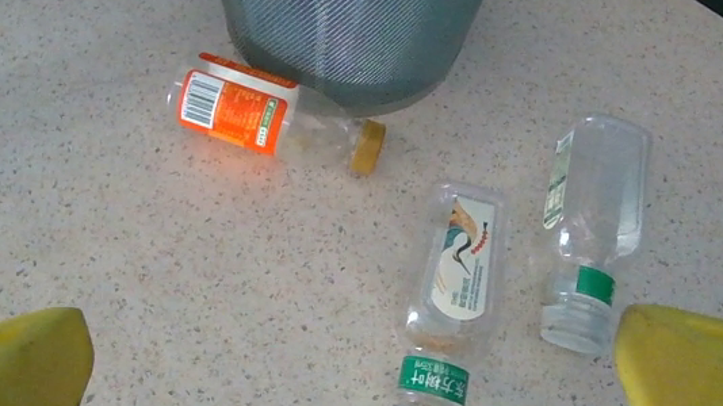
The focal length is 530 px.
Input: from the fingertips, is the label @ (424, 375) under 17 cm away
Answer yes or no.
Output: No
